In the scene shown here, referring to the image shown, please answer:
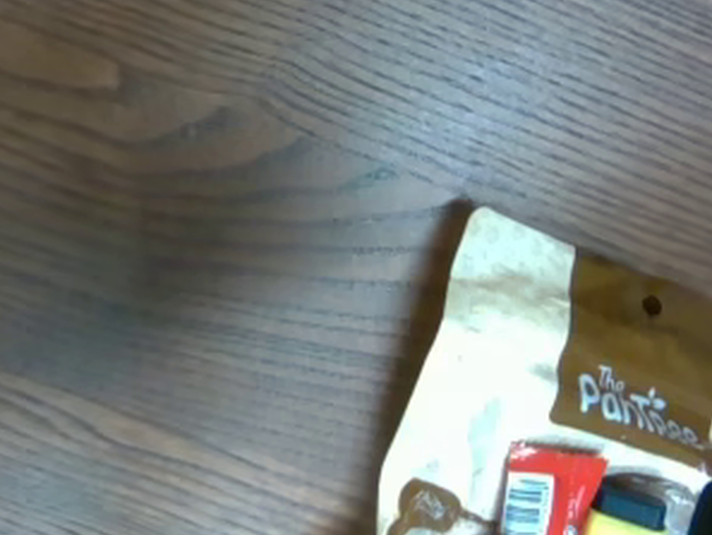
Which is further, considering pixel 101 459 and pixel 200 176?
pixel 101 459

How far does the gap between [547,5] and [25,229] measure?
200 millimetres

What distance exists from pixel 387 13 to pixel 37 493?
0.223 meters

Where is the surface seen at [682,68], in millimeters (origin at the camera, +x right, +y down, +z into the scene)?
(113, -70, 286)

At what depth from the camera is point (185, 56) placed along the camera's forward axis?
263 mm

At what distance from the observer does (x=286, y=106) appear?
27.1 centimetres

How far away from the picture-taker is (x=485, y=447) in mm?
272

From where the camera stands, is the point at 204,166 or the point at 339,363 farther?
the point at 339,363

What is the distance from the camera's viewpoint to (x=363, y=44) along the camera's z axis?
27.0cm

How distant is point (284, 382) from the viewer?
0.295 m

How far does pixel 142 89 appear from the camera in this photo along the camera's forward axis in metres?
0.264

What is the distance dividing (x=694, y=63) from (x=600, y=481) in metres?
0.148

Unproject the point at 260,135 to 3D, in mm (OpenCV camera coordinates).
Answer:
(-34, -47, 273)

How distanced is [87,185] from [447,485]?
166 millimetres

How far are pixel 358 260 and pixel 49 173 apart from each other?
0.116 metres

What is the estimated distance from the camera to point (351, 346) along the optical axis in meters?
0.295

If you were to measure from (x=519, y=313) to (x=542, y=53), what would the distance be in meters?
0.090

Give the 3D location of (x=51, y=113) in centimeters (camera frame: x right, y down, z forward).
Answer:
(-10.7, -5.4, 26.2)

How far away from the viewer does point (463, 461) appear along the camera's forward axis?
27.6cm

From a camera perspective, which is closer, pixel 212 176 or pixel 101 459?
pixel 212 176

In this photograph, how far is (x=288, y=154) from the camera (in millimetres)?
276
